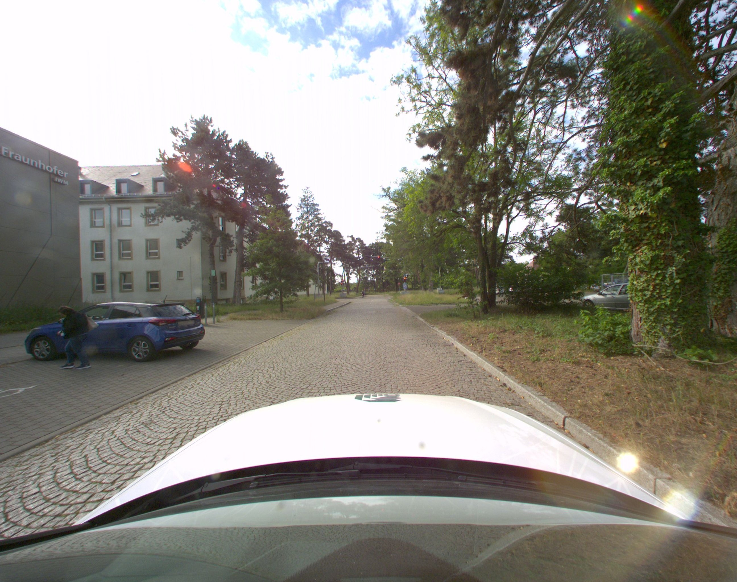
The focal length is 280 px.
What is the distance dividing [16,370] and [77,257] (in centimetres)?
1612

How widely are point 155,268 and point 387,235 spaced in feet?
93.1

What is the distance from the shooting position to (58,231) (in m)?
16.4

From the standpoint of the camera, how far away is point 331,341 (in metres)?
8.33

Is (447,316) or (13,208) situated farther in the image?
(13,208)

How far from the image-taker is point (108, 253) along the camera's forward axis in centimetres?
2964

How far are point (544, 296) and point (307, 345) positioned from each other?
1088 centimetres

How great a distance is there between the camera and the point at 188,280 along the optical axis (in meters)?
29.5

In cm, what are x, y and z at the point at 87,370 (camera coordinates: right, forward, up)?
(-630, 608, -177)

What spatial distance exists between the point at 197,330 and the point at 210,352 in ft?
2.57

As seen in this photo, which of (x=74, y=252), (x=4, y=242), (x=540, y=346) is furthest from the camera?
(x=74, y=252)

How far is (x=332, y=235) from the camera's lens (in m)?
62.2

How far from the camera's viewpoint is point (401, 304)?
28.3 m

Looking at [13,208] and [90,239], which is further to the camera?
[90,239]

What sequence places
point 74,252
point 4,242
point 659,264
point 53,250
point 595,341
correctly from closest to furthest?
point 659,264, point 595,341, point 4,242, point 53,250, point 74,252

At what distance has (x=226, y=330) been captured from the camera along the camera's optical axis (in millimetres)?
12143

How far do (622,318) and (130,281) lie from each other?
1645 inches

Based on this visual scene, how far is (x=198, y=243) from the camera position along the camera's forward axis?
29.5 metres

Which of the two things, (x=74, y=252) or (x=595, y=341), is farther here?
(x=74, y=252)

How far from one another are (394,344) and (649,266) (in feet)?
17.4

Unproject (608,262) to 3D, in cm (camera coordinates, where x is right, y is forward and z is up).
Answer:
(390, 459, 44)

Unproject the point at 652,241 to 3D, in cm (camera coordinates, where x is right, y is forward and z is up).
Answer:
(414, 410, 69)

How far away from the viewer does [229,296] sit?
35.0 m
